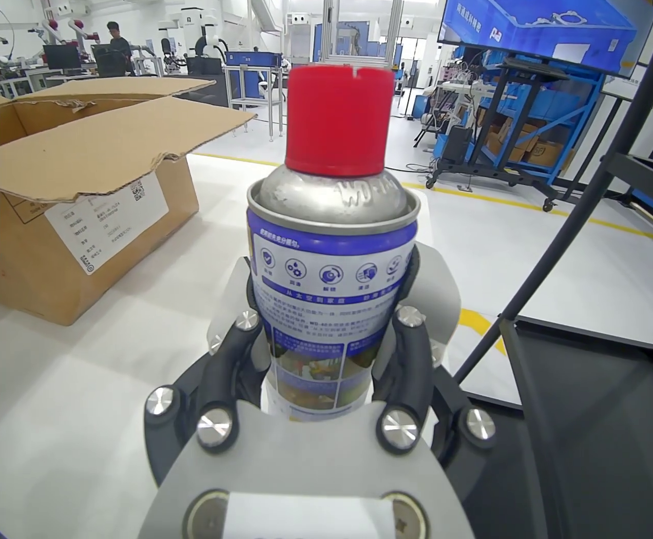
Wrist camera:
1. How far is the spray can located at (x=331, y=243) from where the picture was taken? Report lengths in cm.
Its depth is about 6.9 centimetres.
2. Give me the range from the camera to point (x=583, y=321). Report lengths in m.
1.129 metres or so.
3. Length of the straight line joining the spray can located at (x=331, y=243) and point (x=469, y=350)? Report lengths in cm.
Estimated: 115.3 centimetres.
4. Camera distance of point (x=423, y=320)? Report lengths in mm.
85 millimetres.
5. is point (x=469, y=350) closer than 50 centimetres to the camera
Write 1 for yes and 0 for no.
0
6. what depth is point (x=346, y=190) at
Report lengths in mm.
I'd say 72 millimetres.
